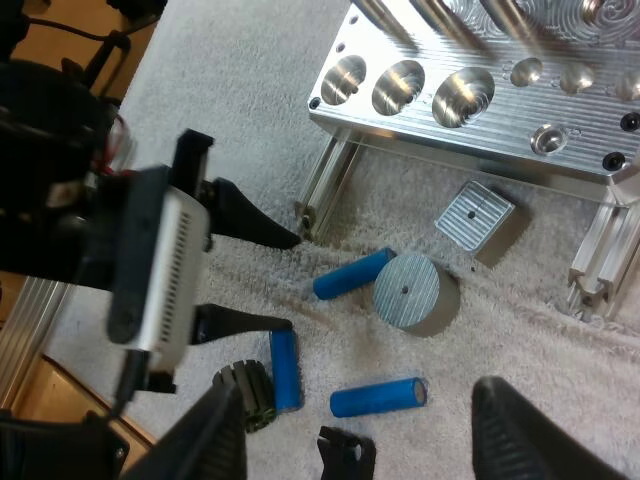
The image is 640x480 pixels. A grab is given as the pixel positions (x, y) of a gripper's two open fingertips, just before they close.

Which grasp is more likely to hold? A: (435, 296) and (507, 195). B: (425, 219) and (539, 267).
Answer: B

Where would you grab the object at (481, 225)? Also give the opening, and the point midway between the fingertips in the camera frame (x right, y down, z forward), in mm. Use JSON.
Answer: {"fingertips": [[433, 212], [540, 257]], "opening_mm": 83, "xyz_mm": [99, -11, 391]}

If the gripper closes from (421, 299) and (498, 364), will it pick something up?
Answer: No

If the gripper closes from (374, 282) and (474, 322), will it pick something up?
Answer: Yes

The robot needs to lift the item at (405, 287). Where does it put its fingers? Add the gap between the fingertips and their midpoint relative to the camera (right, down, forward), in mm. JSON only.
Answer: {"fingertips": [[403, 349], [445, 250]], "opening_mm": 71, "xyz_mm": [64, 32, 401]}

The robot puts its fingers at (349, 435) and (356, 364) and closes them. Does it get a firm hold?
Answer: No

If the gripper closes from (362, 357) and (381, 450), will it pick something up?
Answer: No

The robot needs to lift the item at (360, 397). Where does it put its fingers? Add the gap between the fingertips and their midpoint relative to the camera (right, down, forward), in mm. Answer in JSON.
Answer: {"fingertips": [[384, 437], [387, 363]], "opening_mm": 47, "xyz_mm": [38, 98, 399]}

